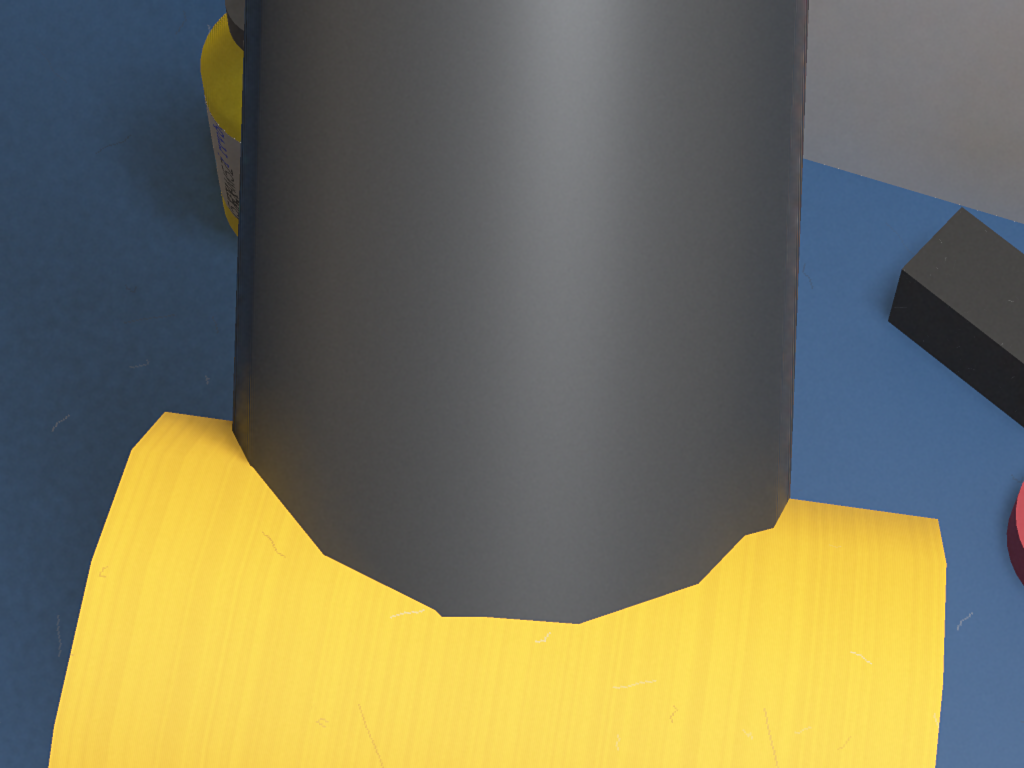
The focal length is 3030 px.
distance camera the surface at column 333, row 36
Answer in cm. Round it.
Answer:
roughly 39 centimeters
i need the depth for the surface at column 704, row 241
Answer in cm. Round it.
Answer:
roughly 39 centimeters
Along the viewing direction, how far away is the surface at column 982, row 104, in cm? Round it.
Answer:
roughly 97 centimeters
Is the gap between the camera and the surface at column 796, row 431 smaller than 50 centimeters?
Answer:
no
